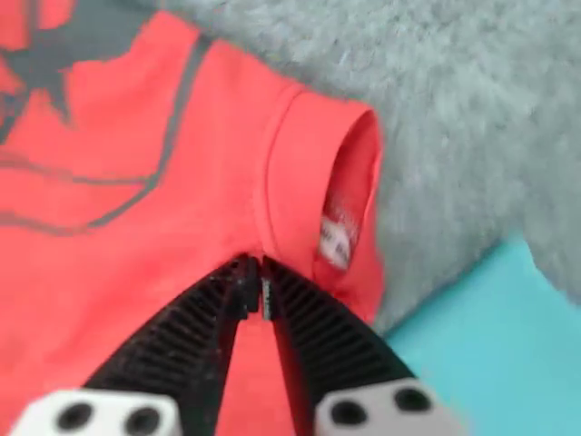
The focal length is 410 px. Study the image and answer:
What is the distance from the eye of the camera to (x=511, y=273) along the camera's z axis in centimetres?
14.4

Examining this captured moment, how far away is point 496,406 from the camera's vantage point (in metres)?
0.165

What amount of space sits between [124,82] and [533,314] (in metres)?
0.159

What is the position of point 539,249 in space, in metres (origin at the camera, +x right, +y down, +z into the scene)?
(0.098, 0.014, 0.160)

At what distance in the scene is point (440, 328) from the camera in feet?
0.503

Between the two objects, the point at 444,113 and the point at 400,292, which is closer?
the point at 444,113

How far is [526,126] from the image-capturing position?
141 millimetres

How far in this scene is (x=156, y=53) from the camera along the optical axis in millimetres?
123

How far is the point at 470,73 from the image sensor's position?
0.440 feet

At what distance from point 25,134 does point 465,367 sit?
17.5cm

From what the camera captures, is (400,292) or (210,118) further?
(400,292)

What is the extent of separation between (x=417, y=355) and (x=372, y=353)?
0.253 ft

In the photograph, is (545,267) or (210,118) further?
(545,267)

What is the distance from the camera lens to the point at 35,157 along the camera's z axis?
0.137 m

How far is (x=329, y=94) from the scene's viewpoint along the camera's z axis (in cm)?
13.6

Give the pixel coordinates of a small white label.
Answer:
[336, 241]

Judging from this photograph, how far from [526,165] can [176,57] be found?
124 mm

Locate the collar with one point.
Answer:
[319, 173]

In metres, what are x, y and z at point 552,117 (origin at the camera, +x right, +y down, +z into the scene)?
(0.090, -0.032, 0.140)
